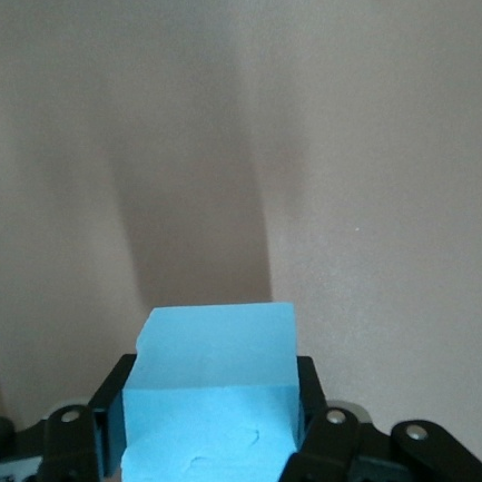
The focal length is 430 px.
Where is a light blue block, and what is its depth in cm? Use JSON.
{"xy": [210, 392], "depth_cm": 12.9}
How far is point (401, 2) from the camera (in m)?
0.201
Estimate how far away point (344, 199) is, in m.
0.222
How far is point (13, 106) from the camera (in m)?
0.216
